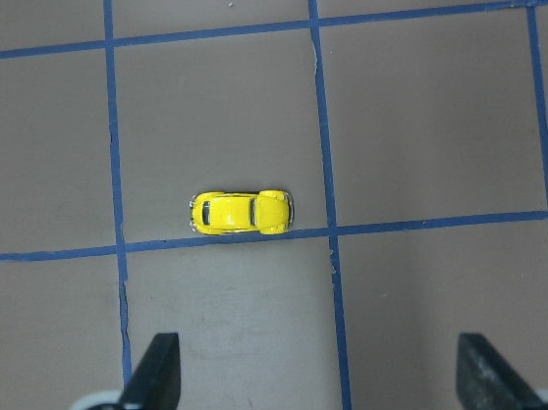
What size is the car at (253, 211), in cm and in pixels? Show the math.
Actual span ≈ 11.1 cm
Edges: (190, 213), (292, 211)
Span in the image = sqrt((292 - 190)^2 + (213 - 211)^2) = 102 px
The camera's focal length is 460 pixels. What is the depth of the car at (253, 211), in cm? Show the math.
Distance = focal length * actual span / span in the image = 460 * 11.1 / 102 = 50.1 cm
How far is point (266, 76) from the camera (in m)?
0.52
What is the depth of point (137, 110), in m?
0.53
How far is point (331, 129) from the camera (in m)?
0.52
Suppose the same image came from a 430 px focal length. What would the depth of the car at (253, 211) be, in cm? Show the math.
Distance = focal length * actual span / span in the image = 430 * 11.1 / 102 = 46.8 cm
